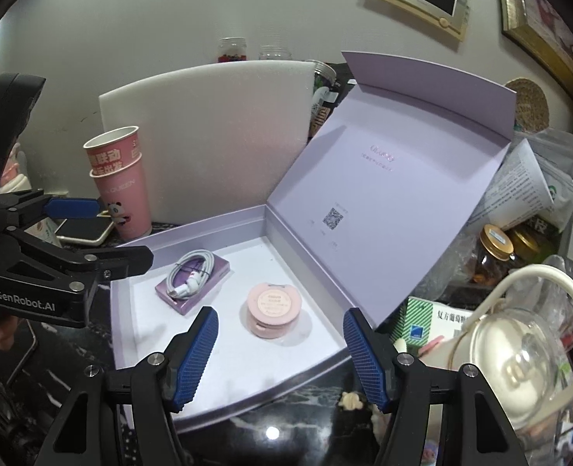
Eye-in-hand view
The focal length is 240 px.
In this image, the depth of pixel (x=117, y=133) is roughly 28.3cm.
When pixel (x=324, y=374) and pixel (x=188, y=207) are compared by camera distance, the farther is pixel (x=188, y=207).
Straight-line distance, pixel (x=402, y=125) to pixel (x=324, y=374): 27.5cm.
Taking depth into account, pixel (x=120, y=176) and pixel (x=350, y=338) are 32.9cm apart.
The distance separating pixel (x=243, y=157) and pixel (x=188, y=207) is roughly 12.4cm.
